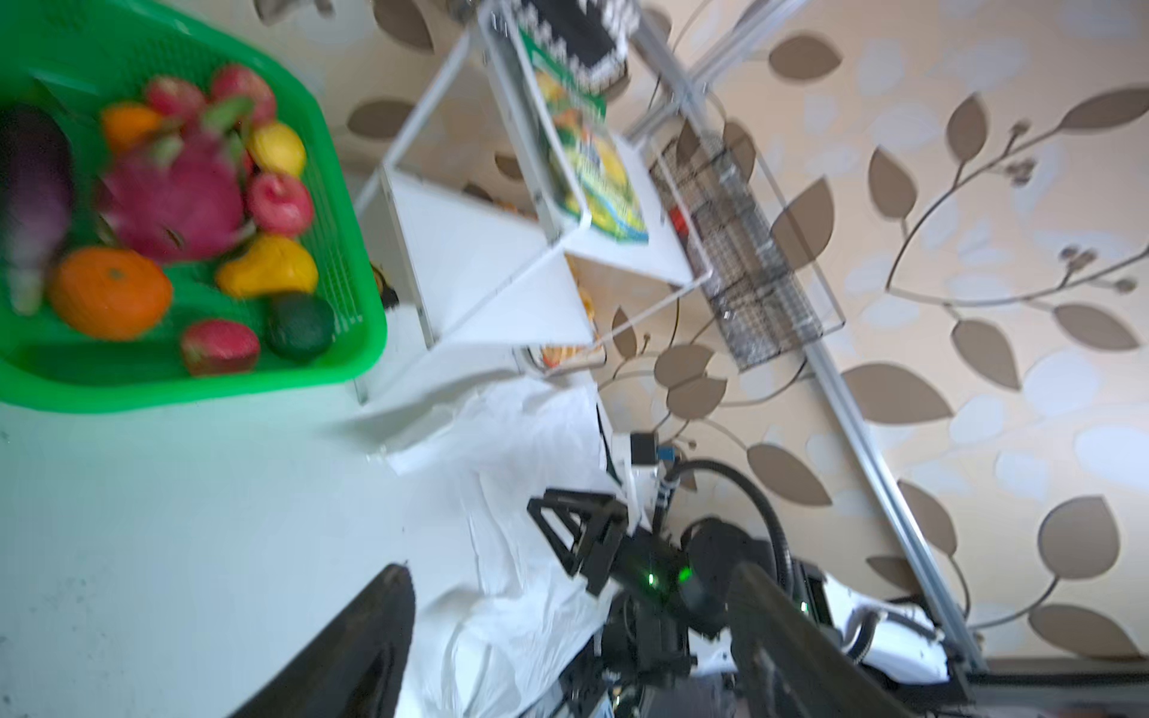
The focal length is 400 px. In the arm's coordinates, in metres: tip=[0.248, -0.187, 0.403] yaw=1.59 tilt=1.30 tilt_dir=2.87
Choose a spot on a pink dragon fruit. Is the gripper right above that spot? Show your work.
Pink dragon fruit: pixel (169, 195)
Where the gripper would land: (184, 687)
Error right in the image ≈ -0.180 m
Error up in the image ≈ 0.294 m
Image right, in the arm's axes = (cos(yaw), sin(yaw)) = (cos(1.59), sin(1.59)) = (-0.019, 1.000)
Image up, in the arm's axes = (-sin(yaw), cos(yaw)) = (-1.000, -0.019)
Move = error right × image right + error up × image up = -0.180 × (-0.019, 1.000) + 0.294 × (-1.000, -0.019) = (-0.291, -0.186) m
Goal = tip + move = (0.248, -0.187) + (-0.291, -0.186) = (-0.043, -0.373) m
Length of the move = √((-0.291)² + (-0.186)²) = 0.345 m
Lined up (within 0.02 m)? 0.345 ≥ 0.02, so no
